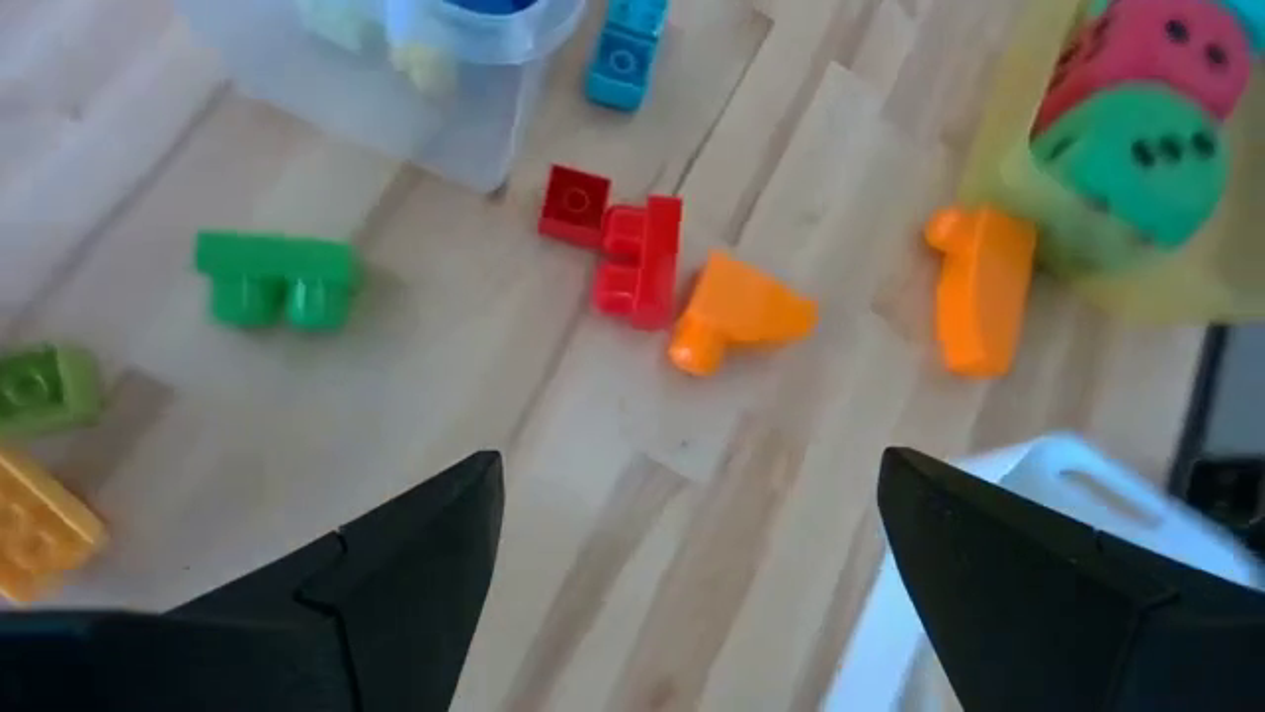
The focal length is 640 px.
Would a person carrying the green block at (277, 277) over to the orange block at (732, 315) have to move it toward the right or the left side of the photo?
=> right
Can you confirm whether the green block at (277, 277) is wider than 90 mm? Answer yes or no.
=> no
